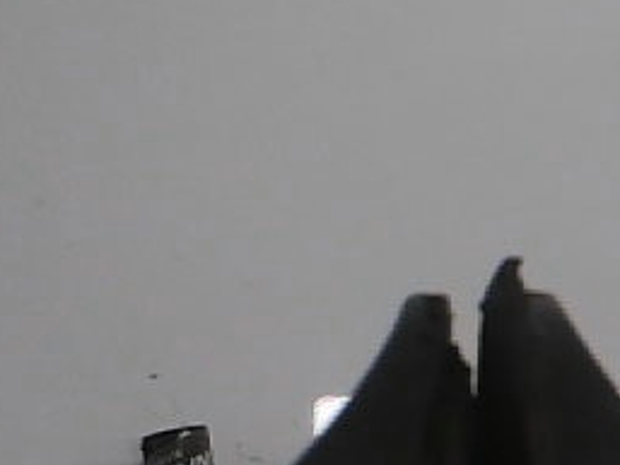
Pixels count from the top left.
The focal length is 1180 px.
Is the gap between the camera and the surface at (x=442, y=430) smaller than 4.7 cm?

no

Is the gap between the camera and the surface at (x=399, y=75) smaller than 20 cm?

no

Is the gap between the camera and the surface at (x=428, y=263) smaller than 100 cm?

yes

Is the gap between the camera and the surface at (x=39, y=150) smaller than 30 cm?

no

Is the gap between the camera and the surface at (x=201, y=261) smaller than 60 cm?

yes

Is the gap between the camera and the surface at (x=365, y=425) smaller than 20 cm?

yes

